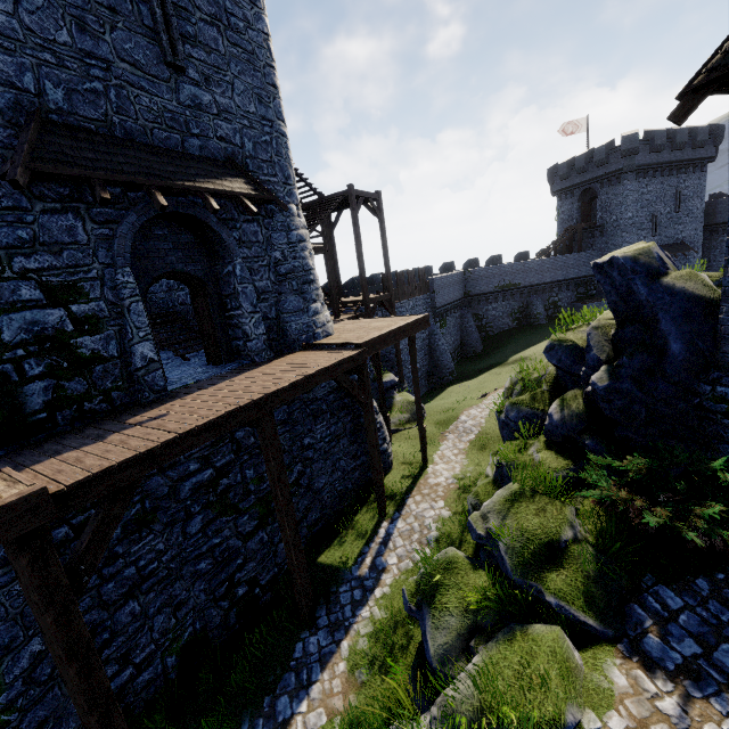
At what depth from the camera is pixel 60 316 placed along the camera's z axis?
23.1 ft

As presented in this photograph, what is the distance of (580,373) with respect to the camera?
32.2ft

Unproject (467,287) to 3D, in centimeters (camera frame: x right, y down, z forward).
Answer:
(1060, -790, 3747)

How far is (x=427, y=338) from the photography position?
30859 millimetres

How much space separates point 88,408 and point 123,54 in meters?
7.65

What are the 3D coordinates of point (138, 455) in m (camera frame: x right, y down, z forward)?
(-3.39, 1.36, 5.47)

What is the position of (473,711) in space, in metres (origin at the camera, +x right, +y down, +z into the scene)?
(1.41, 4.51, 4.73)

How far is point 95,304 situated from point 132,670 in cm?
725

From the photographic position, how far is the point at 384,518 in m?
12.0

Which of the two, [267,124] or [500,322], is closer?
[267,124]

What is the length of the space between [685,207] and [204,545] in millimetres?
51392

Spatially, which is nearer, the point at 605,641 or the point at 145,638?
the point at 605,641

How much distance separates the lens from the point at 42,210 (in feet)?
22.3

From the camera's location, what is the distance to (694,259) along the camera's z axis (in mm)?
39344

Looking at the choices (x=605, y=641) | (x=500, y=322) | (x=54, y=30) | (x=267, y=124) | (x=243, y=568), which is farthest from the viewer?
(x=500, y=322)

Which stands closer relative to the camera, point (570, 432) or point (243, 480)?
point (570, 432)

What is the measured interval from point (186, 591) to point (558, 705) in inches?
293

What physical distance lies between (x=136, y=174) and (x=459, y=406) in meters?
18.5

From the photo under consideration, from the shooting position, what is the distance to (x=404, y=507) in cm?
1220

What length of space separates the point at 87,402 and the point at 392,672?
836 centimetres

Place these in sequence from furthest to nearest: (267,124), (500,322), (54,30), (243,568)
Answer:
(500,322), (267,124), (243,568), (54,30)

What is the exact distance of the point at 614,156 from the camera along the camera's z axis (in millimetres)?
36125

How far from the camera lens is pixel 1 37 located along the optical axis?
6305 mm
